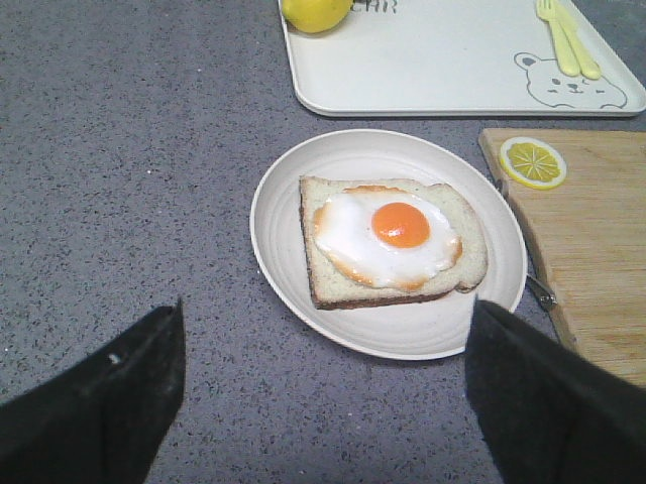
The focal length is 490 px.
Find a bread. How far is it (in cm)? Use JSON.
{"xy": [335, 291], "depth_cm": 32.3}
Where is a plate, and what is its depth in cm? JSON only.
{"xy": [427, 330], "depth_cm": 33.2}
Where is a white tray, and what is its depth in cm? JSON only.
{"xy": [400, 57], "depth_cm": 52.0}
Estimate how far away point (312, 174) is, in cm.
39.2
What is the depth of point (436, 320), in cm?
33.8
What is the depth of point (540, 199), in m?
0.405
